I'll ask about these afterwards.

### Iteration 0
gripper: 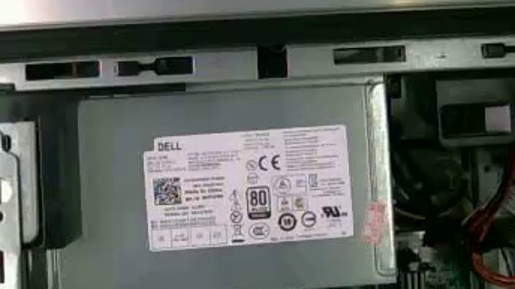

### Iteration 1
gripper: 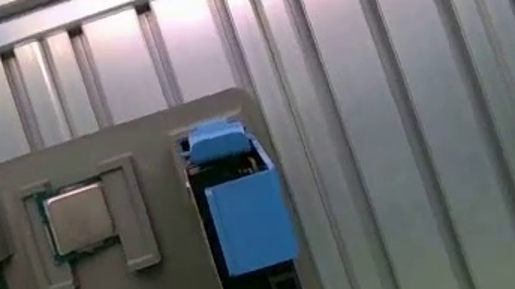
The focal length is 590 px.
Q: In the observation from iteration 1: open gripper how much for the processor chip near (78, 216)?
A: 3.1 cm
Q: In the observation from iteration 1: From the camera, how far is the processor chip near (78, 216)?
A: 30.7 cm
